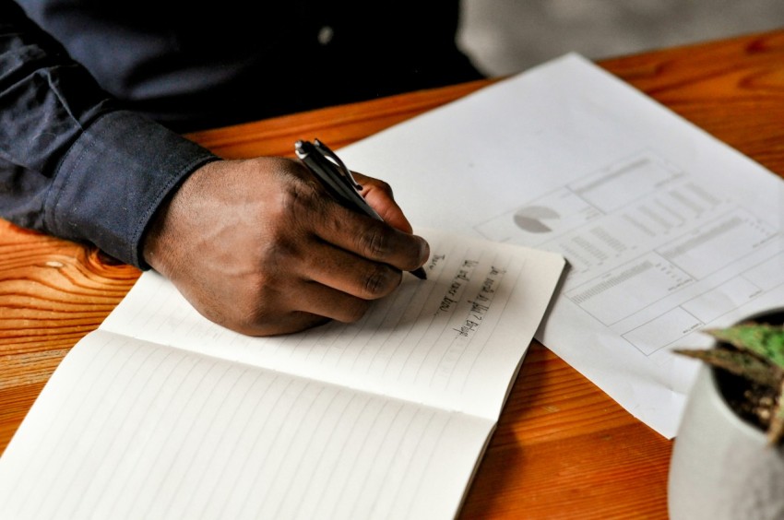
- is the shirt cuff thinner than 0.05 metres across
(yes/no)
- No.
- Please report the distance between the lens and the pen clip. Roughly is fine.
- About 0.61 metres.
